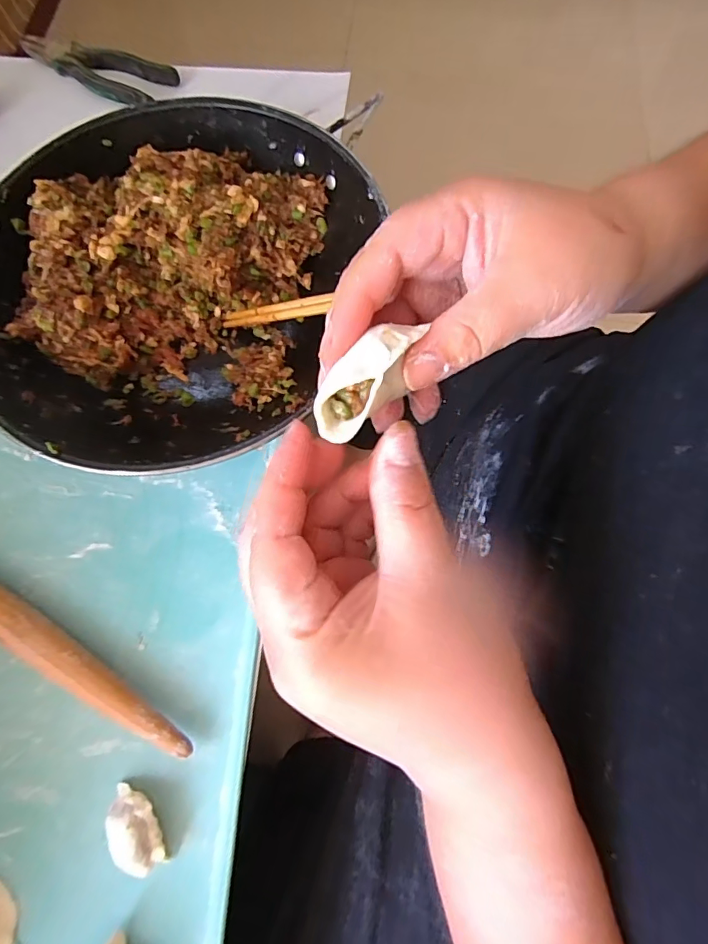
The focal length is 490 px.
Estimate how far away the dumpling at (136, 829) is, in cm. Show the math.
Edges: (121, 782), (143, 878)
Actual size ≈ 6.0 cm
Size in pixels = √((143 - 121)² + (878 - 782)²) = 98 px
Depth = focal length · actual size / size in pixels = 490 · 6.0 / 98 = 30.0 cm
